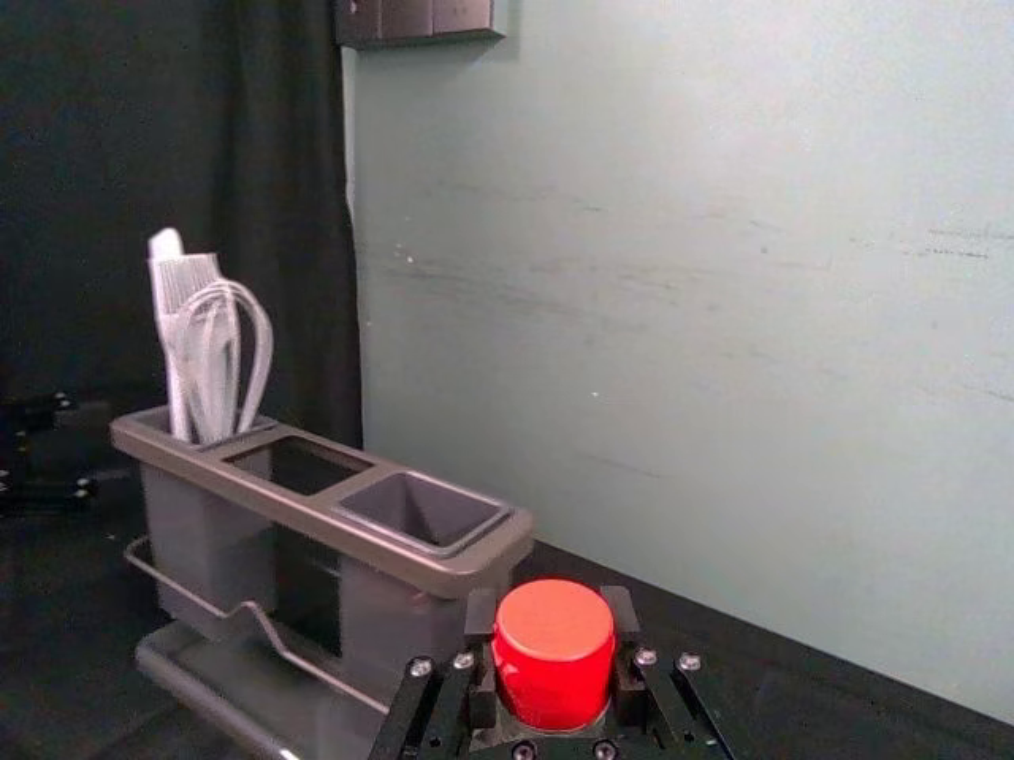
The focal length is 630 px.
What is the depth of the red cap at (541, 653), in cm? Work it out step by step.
Physical size ≈ 2.6 cm
Edge pixels: (493, 648), (614, 662)
Size in pixels = √((614 - 493)² + (662 - 648)²) = 122 px
Depth = focal length × physical size / size in pixels = 630 × 2.6 / 122 = 13.4 cm
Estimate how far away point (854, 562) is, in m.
0.70
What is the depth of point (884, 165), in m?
0.60
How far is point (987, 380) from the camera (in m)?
0.59
